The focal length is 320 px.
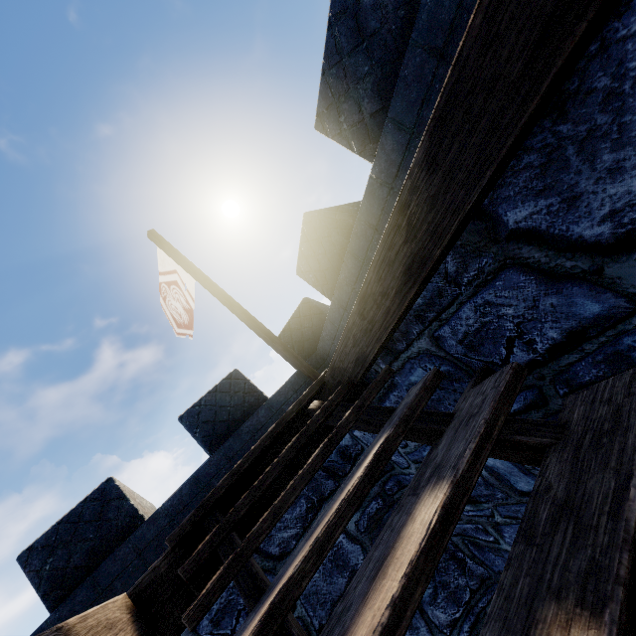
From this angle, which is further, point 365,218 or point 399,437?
point 365,218

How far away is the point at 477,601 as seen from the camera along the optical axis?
333 centimetres

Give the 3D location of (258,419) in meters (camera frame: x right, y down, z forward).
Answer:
(-1.02, 1.76, 5.49)

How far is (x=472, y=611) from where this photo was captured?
3.31m

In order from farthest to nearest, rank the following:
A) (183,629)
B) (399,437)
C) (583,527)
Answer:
(183,629) → (399,437) → (583,527)

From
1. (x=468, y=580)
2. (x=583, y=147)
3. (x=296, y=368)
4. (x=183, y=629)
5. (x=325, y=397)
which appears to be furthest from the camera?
(x=296, y=368)

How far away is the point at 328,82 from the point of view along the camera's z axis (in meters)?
3.17

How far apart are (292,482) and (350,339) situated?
2.55 ft

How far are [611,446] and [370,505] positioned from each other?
11.2ft

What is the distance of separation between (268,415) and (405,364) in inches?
155

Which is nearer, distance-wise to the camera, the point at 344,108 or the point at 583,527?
the point at 583,527

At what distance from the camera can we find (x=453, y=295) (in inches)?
61.5

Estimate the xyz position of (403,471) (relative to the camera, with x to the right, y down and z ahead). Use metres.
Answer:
(0.89, 1.58, 3.28)

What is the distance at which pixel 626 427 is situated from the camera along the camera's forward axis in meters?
0.82

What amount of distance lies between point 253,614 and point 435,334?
4.82ft

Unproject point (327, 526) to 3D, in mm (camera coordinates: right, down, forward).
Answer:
(34, 742, 1133)

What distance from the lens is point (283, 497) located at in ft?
4.66

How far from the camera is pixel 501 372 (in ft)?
4.17

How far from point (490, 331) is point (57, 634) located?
217 centimetres

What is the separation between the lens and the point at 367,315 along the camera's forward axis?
5.12ft

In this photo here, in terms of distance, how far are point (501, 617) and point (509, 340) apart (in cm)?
107

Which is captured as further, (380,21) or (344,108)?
(344,108)

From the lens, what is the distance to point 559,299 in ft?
4.08
